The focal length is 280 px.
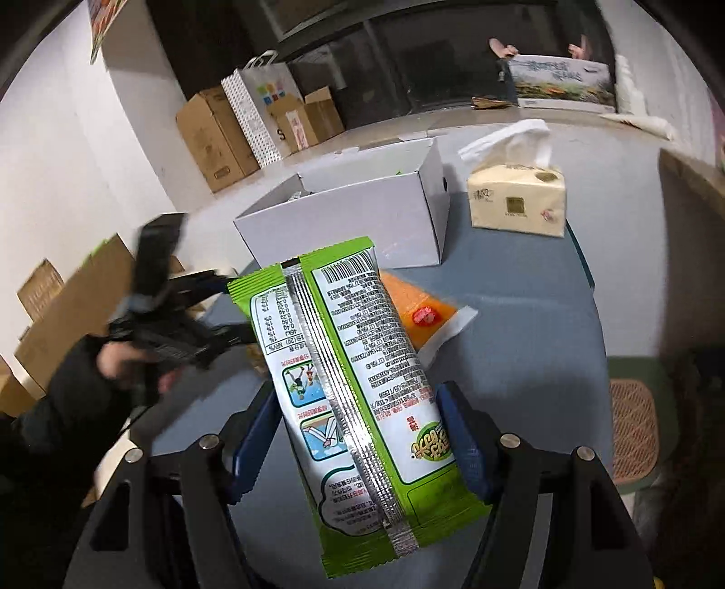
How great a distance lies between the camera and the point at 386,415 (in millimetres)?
97

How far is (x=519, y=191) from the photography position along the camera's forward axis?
27.3cm

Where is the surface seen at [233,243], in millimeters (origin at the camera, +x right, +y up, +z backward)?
(-411, 232, -842)

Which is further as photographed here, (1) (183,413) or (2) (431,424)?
(1) (183,413)

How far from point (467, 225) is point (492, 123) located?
0.678 ft

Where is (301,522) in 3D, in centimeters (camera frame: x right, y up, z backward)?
(-4.2, -15.6, -16.2)

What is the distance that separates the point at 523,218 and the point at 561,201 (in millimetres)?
60

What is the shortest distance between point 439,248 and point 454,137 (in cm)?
25.5

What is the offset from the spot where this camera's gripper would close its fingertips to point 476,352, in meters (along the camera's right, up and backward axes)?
(0.100, 0.003, -0.092)

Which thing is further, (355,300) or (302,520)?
(302,520)

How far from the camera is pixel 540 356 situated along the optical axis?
193 mm

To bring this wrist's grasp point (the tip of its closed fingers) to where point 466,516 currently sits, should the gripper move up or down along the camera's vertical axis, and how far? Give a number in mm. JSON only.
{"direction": "down", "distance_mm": 44}

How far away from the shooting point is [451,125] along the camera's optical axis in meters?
0.407

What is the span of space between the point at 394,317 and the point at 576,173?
488 mm

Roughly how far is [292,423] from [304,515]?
0.427ft

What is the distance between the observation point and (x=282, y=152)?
2.727 ft

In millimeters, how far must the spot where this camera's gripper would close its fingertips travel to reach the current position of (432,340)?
124

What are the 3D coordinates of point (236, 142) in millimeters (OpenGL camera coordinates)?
(-423, 601, -776)

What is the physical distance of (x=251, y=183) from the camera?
64.7cm

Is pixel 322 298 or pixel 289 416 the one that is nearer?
pixel 289 416

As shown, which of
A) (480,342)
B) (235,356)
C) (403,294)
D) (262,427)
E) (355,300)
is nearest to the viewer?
(262,427)

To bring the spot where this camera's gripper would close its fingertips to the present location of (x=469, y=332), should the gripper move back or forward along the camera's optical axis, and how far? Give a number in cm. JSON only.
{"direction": "forward", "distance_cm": 11.0}

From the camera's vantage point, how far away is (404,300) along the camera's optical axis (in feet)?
0.902

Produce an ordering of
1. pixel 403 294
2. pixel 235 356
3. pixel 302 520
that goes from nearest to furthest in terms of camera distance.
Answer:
pixel 302 520, pixel 403 294, pixel 235 356

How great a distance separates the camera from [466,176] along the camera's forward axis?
438mm

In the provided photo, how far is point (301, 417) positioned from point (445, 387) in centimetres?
5.7

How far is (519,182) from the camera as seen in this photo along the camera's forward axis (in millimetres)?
267
